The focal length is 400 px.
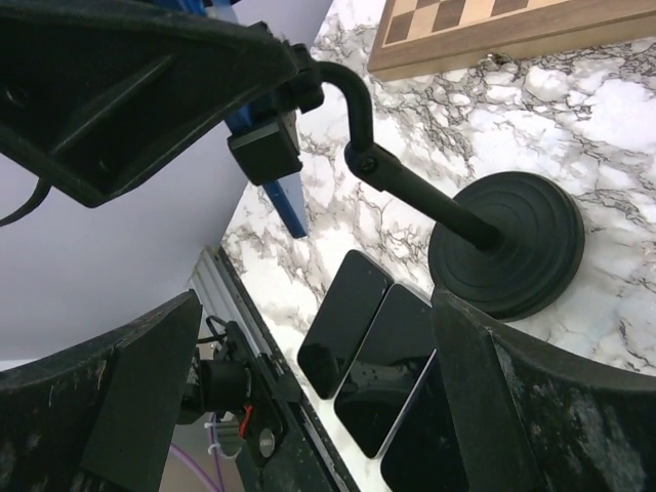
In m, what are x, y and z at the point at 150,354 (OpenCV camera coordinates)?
(-0.049, 0.028, 0.108)

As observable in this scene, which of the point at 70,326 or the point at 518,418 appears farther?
the point at 70,326

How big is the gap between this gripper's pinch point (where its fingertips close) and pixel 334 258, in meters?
0.30

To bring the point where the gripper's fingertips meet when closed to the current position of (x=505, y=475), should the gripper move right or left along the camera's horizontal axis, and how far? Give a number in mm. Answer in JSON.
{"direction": "right", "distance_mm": 44}

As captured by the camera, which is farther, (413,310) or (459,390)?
(413,310)

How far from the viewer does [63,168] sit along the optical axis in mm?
124

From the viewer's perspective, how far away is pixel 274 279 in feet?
1.75

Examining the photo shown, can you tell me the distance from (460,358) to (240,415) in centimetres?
46.1

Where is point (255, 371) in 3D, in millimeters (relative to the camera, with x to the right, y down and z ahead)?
(-94, 154, 503)

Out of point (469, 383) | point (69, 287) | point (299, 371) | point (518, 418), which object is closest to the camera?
point (518, 418)

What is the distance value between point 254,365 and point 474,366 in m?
0.44

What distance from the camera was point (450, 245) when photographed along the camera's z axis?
31.6 centimetres

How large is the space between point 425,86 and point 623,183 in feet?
0.69

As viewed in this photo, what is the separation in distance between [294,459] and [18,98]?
1.361 ft

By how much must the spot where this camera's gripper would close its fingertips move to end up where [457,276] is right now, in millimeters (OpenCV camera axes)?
(102, 2, 157)

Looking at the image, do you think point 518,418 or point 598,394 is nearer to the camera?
point 598,394

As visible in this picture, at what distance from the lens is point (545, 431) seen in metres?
0.07

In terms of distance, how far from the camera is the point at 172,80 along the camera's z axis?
0.397 ft

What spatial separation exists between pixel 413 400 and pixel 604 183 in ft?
0.68

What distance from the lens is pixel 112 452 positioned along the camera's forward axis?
0.291 ft

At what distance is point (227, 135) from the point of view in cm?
63.8

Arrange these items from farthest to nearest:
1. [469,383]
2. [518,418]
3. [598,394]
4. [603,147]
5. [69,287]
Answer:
[69,287]
[603,147]
[469,383]
[518,418]
[598,394]

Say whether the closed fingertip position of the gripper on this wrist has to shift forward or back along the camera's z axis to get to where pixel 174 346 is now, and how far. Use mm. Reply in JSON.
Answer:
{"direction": "back", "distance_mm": 24}

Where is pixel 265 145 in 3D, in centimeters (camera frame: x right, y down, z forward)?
(-2.5, -3.9, 15.4)

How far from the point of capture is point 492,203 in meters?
0.30

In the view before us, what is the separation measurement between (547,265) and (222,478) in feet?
1.58

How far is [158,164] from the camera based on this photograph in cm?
13.7
